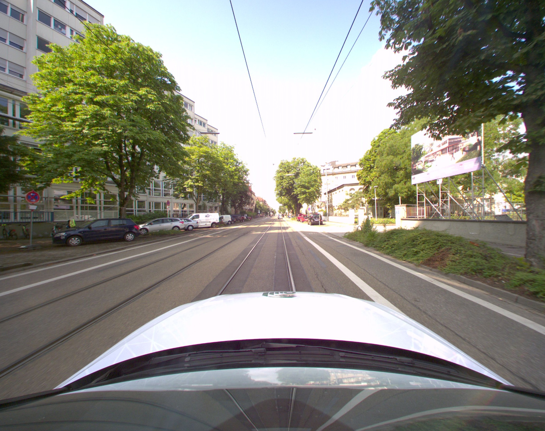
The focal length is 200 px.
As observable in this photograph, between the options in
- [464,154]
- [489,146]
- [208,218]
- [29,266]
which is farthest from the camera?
[208,218]

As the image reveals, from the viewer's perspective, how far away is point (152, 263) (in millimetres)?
6665

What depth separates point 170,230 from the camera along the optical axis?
17.4 meters

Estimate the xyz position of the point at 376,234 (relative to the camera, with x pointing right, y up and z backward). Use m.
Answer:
(4.66, -0.94, -9.48)

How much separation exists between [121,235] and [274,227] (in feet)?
46.9

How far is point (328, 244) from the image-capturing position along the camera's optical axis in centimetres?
1030

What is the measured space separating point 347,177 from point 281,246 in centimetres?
6923

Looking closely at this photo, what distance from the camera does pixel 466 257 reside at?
5639mm

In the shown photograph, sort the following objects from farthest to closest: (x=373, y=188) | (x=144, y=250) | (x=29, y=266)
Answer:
(x=373, y=188), (x=144, y=250), (x=29, y=266)

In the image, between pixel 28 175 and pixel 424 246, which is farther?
pixel 28 175

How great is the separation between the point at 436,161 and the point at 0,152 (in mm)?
24240

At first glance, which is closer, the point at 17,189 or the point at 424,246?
the point at 424,246

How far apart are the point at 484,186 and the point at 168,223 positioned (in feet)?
107

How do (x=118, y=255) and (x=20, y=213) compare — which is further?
(x=20, y=213)

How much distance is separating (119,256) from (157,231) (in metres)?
10.2

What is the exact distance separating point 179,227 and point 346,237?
15667 millimetres

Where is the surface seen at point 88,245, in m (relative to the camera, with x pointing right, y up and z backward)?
(-10.52, -1.71, -11.41)

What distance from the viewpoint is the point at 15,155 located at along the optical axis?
38.6ft

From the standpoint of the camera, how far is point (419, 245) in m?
6.99

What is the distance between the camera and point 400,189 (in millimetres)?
24601

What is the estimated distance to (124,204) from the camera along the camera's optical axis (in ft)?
78.0

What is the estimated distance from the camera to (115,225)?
12916 millimetres

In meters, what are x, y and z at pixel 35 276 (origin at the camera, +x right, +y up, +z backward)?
(-6.55, -1.67, -5.54)
